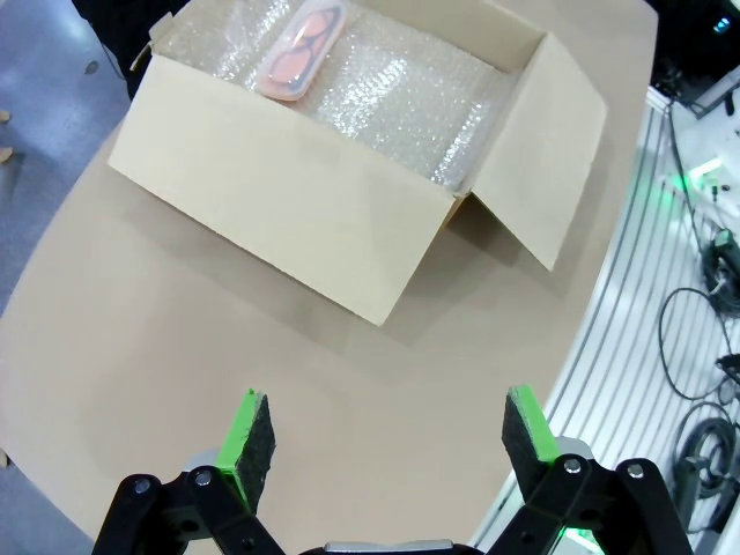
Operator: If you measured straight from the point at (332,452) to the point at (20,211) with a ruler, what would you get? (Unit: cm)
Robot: 176.9cm
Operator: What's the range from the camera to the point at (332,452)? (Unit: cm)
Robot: 38.2cm
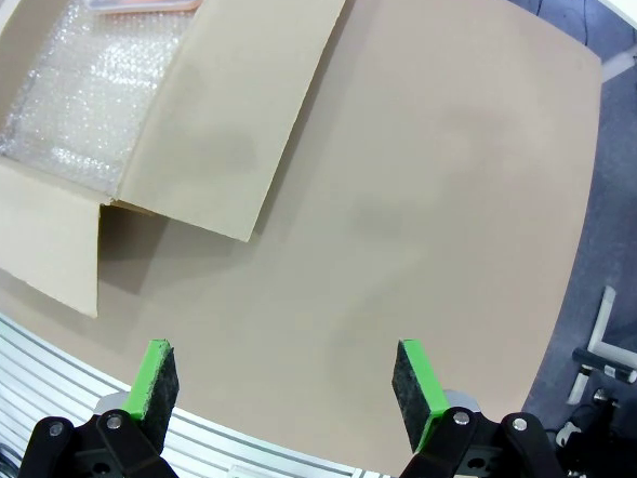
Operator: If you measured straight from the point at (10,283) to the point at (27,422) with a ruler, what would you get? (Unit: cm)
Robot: 33.5cm
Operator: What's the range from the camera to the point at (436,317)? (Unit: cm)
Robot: 38.7cm
